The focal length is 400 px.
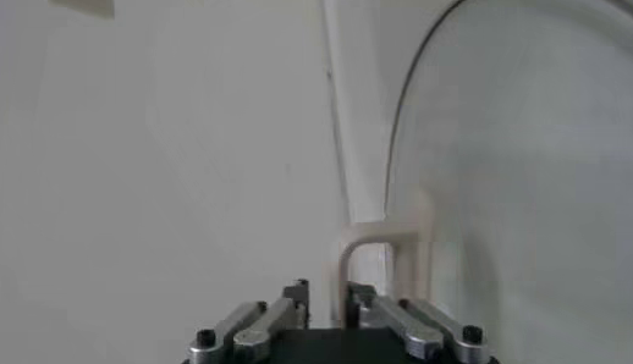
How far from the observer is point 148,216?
0.493 metres

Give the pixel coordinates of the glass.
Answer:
(548,214)

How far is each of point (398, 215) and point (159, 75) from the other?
32.8 cm

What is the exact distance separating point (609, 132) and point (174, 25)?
0.458 meters

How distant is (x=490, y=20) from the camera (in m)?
0.179

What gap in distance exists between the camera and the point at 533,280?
176 millimetres

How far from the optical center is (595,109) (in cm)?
13.3

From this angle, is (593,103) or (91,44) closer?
(593,103)

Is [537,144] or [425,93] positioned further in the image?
[425,93]

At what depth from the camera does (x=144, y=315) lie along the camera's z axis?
0.509 meters

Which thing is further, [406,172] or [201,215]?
[201,215]

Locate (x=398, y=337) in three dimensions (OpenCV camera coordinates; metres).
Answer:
(0.035, 0.066, 0.169)

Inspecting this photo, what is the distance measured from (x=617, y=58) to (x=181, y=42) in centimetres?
44.7

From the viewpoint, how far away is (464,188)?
223 millimetres

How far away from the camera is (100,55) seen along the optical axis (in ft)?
1.505

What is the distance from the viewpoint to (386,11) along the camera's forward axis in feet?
0.979

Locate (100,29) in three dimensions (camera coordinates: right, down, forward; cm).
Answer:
(-24.7, -17.3, 45.5)
